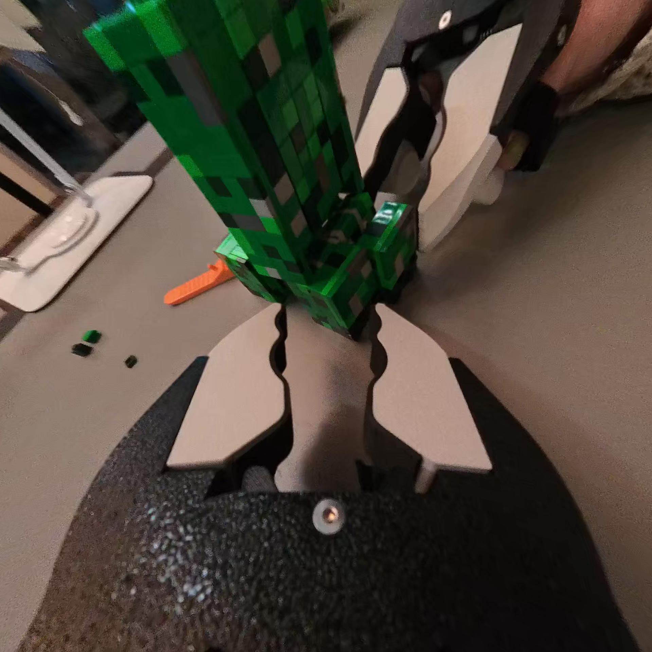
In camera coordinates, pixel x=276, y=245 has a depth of 11.7 centimetres.
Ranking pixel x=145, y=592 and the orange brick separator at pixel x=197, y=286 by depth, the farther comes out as the orange brick separator at pixel x=197, y=286.
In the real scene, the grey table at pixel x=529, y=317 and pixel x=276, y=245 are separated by 13.3 centimetres, point to point.
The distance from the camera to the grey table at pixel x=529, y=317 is 14.3 centimetres.
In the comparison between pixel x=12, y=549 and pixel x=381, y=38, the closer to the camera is pixel x=12, y=549.
